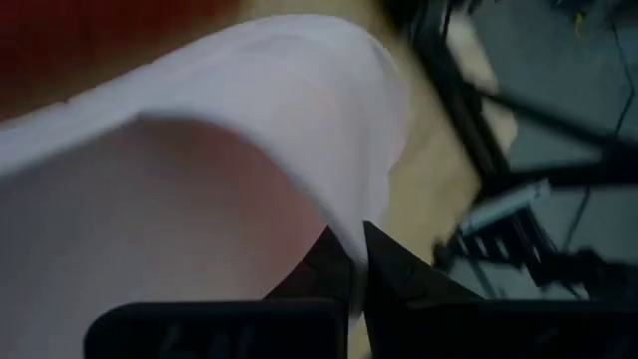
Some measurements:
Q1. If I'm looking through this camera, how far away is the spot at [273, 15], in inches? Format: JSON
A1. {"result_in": 15.6}

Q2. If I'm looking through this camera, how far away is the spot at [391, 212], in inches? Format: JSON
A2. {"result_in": 19.2}

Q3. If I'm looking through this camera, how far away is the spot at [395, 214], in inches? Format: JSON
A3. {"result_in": 19.3}

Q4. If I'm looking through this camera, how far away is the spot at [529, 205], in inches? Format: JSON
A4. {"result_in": 26.5}

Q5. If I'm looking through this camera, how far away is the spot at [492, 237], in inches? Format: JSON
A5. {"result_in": 26.3}

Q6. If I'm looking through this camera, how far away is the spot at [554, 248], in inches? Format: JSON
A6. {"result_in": 26.5}

